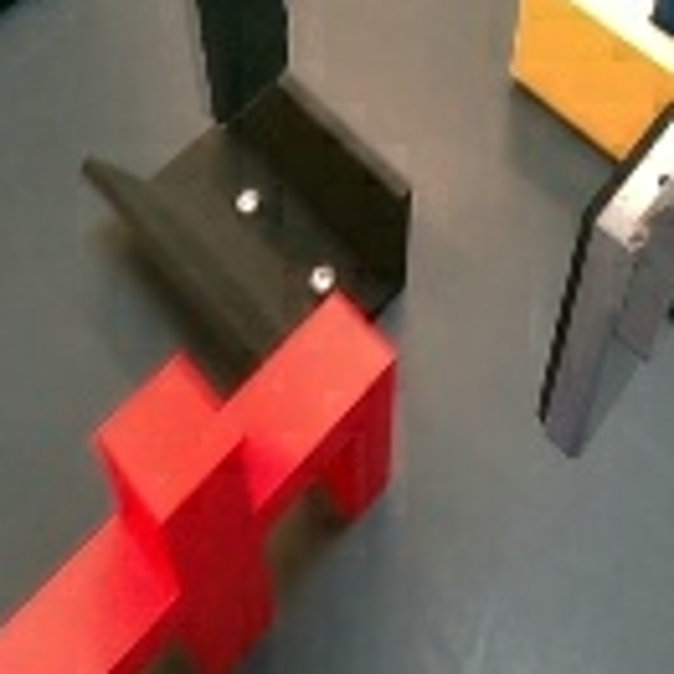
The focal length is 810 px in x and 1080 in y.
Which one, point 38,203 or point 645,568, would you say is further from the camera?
point 38,203

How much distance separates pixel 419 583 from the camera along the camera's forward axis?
30.8 centimetres

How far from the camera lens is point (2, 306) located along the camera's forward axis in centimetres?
37.4

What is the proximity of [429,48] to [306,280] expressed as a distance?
145 mm

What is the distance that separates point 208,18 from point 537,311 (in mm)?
235

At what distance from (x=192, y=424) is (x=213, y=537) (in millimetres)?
29

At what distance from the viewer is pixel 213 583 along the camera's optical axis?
249 mm

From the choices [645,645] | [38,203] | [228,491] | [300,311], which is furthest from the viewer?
[38,203]

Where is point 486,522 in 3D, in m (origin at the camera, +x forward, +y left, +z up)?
(0.319, -0.060, -0.056)

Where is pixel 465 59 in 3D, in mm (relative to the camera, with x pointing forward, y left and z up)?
(444, -71, 114)

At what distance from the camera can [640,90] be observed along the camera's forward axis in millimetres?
374

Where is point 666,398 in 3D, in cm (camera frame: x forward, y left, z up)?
(34.3, -14.2, -2.0)

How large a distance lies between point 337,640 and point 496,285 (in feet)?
0.48

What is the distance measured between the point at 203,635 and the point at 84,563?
0.04 m

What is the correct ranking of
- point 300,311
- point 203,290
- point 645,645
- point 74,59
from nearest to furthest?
point 645,645 < point 203,290 < point 300,311 < point 74,59

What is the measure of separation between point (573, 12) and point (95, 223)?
0.795ft

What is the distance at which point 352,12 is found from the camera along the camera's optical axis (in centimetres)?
46.5

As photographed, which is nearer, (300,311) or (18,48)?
(300,311)

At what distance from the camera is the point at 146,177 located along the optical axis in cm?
41.0

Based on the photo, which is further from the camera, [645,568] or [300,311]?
[300,311]

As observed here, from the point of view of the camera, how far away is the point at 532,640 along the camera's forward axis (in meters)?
0.30

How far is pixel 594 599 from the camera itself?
30.3cm

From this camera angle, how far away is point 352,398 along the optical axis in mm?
267
